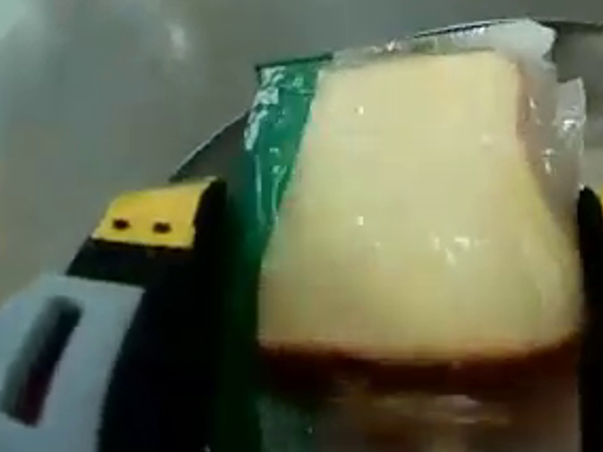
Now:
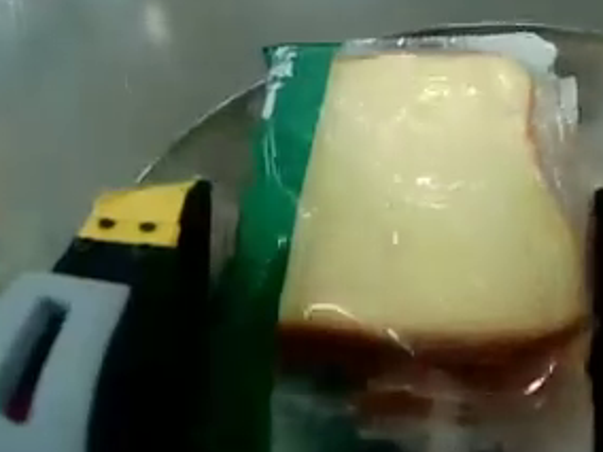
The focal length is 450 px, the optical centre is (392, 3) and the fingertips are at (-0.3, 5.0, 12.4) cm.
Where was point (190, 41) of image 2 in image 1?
[212, 51]
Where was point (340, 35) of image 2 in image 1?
[346, 41]
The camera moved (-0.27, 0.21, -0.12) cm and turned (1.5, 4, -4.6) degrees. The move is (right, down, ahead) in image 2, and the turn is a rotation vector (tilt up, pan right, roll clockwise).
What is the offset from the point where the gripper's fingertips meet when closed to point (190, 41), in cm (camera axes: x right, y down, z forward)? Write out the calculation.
Same point in image 1: (212, 51)
Lens distortion: too large to triangulate
Depth ≈ 23.5 cm
Right of the camera ≈ -11.4 cm
Down from the camera ≈ 2.1 cm
From the fingertips = (right, down, depth) − fingertips = (-11.4, 2.1, 23.5) − (-0.3, 5.0, 12.4) = (-11.1, -2.9, 11.1) cm
Would closing now pinch that exact spot? no
